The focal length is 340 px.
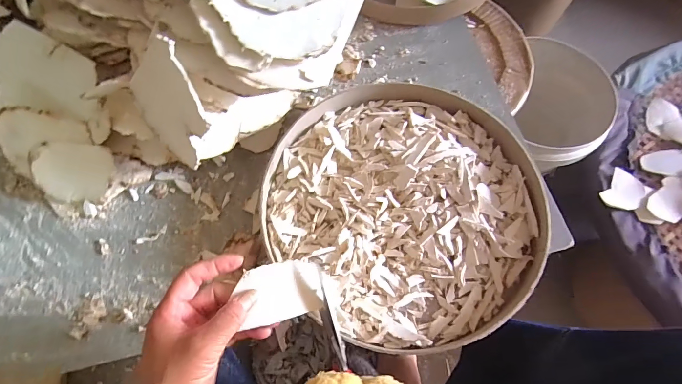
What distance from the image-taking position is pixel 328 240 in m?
0.372

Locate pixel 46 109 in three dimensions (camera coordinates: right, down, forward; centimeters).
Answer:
(-33.7, -9.4, 38.9)

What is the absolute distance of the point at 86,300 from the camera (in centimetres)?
36.8

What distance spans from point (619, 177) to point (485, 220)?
1.688ft

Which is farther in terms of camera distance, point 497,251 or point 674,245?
point 674,245

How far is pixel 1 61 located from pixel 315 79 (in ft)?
1.314

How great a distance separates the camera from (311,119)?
0.429m

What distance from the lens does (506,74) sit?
0.495m

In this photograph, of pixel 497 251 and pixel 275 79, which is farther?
pixel 497 251

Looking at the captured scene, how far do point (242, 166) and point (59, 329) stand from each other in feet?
0.843

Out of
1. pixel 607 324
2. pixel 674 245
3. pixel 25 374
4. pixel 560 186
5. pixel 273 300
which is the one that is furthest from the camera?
pixel 560 186

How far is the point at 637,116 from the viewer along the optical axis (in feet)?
2.425

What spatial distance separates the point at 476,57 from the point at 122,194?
51.5cm

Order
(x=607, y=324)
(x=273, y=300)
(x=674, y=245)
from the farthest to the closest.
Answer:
(x=607, y=324) > (x=674, y=245) > (x=273, y=300)

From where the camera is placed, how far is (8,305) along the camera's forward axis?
366 mm

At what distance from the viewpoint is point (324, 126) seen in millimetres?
428

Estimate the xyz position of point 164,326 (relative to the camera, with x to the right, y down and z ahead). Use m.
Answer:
(-0.132, 0.101, 0.255)

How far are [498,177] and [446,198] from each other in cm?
7.8

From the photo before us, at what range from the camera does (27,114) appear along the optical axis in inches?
15.14

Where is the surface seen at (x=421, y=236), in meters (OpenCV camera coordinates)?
(0.088, 0.048, 0.370)

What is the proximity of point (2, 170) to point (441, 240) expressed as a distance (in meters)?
0.543

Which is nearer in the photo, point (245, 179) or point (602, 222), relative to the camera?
point (245, 179)

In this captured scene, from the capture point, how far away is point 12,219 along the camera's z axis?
1.319 feet
